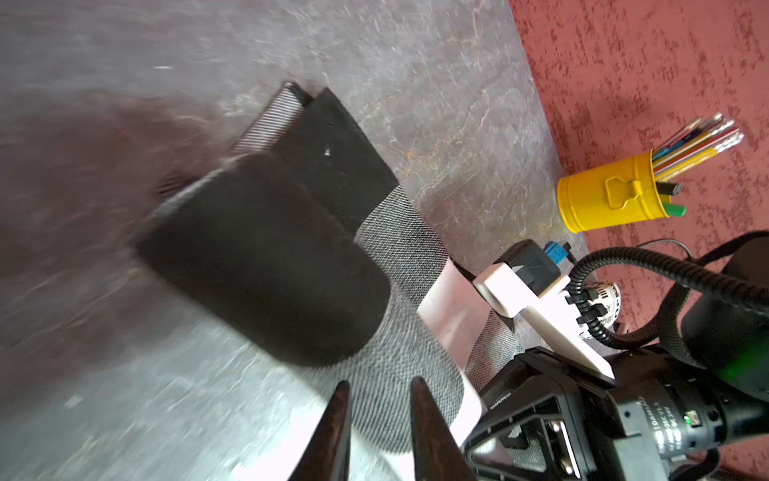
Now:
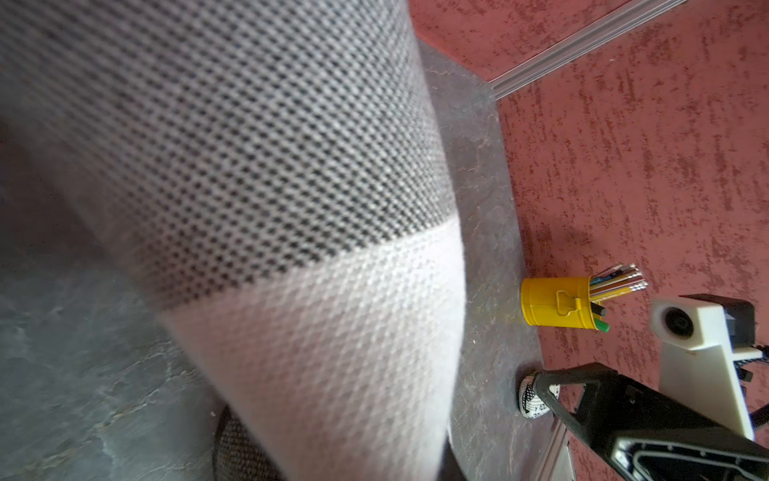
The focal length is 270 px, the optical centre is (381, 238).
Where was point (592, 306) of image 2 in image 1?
[659, 186]
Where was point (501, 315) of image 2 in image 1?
[533, 224]
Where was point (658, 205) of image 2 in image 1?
[755, 18]
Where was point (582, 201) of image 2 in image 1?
[631, 54]
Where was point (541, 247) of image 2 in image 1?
[579, 136]
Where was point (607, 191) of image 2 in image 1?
[669, 26]
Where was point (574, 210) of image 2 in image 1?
[620, 71]
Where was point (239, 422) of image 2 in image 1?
moved
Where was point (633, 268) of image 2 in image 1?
[719, 120]
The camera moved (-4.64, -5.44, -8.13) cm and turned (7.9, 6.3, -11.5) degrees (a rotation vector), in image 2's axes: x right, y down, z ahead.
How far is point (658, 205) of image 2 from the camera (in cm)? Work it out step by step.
Match in image 1: (755, 18)
Lens distortion: small, but non-square pixels can throw off triangulation
Estimated depth ≈ 49.1 cm
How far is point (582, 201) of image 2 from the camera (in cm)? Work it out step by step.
Match in image 1: (631, 54)
Lens distortion: small, but non-square pixels can throw off triangulation
Estimated depth ≈ 56.8 cm
